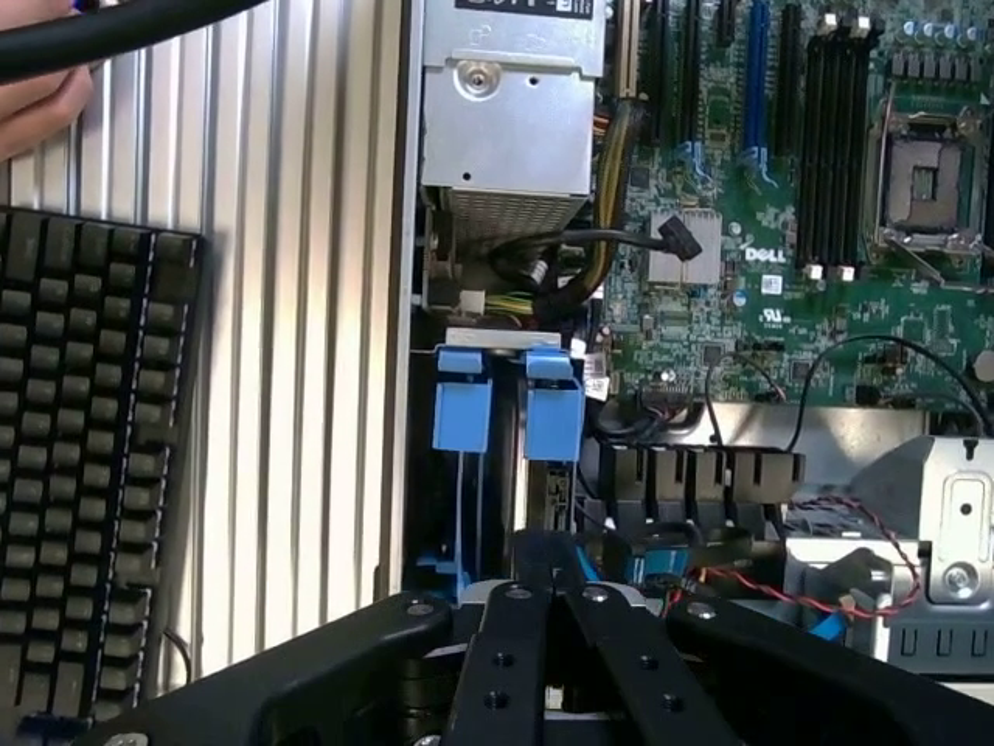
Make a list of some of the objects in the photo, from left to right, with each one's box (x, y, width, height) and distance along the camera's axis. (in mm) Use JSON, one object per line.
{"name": "black keyboard", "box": [0, 208, 203, 519], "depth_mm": 340}
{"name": "silver power supply", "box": [422, 0, 184, 241], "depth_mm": 220}
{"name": "green motherboard", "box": [604, 0, 390, 409], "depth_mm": 372}
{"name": "black RAM slot", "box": [646, 0, 27, 146], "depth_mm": 358}
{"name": "black RAM slot", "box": [679, 0, 21, 143], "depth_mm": 356}
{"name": "black RAM slot", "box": [772, 3, 31, 154], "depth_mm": 365}
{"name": "black RAM slot", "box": [795, 37, 33, 230], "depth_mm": 372}
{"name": "black RAM slot", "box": [814, 30, 32, 236], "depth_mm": 375}
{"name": "black RAM slot", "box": [822, 17, 42, 249], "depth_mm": 372}
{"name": "black RAM slot", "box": [842, 19, 42, 248], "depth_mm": 372}

